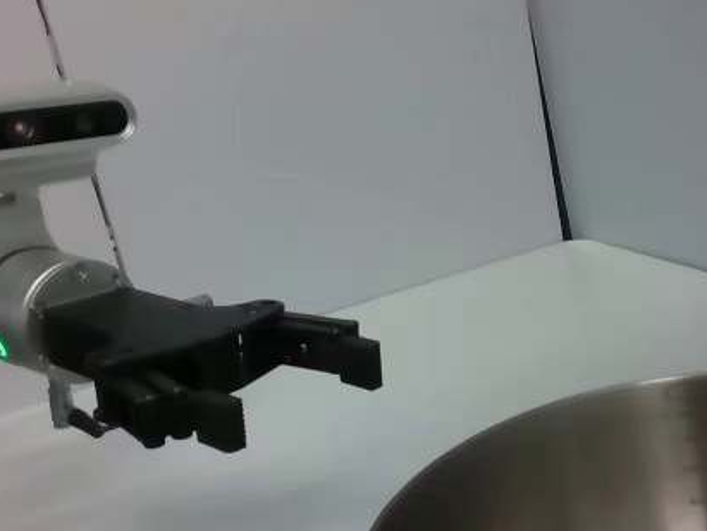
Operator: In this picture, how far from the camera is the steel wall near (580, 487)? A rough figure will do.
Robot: approx. 40 centimetres
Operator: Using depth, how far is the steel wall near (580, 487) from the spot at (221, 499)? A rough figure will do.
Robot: approx. 28 centimetres
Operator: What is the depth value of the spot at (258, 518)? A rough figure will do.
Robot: approx. 58 centimetres
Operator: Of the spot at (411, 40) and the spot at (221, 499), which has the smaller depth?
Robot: the spot at (221, 499)
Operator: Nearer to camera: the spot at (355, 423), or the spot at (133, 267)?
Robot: the spot at (355, 423)
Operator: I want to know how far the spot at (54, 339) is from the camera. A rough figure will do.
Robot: approx. 45 centimetres
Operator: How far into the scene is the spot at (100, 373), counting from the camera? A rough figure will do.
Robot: approx. 40 centimetres
